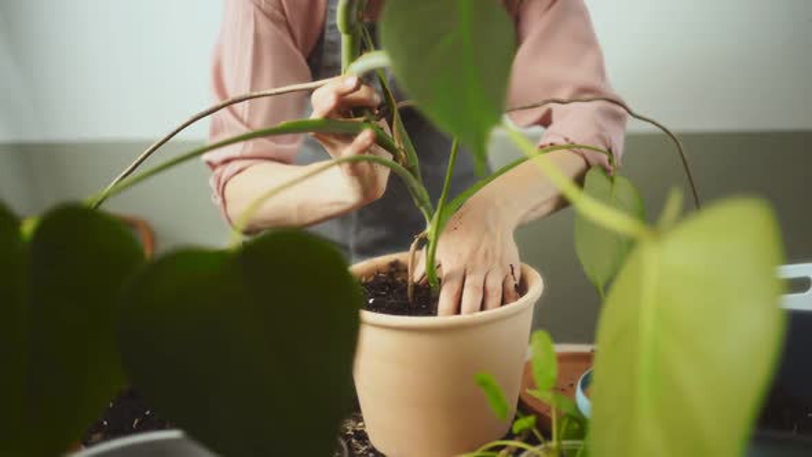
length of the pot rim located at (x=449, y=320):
7.6 inches
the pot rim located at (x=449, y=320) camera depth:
31.8 inches
